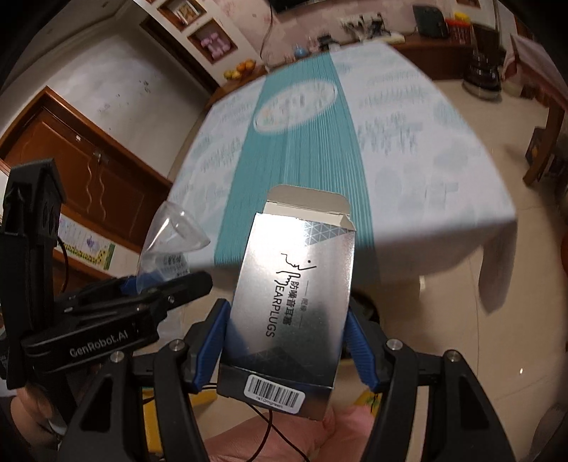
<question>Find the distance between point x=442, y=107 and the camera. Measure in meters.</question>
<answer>Approximately 0.223 m</answer>
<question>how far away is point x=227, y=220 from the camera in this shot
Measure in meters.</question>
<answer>Approximately 0.338 m</answer>
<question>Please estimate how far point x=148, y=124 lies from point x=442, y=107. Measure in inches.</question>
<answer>Approximately 106.9 in</answer>
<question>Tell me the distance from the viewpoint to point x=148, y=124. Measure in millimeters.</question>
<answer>Approximately 1861 mm</answer>
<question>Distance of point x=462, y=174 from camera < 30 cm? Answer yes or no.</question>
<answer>Yes</answer>
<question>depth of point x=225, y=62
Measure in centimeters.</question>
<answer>Approximately 129.3 cm</answer>
